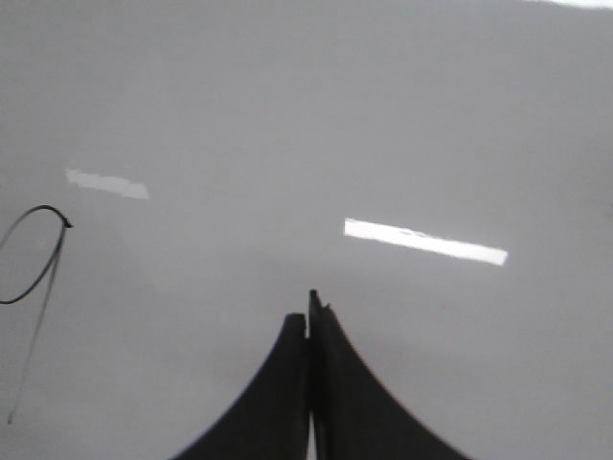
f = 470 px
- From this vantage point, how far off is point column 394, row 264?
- 13.7 inches
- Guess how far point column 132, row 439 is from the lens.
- 14.6 inches
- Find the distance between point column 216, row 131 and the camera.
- 14.9 inches
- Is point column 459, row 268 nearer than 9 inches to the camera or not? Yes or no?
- No
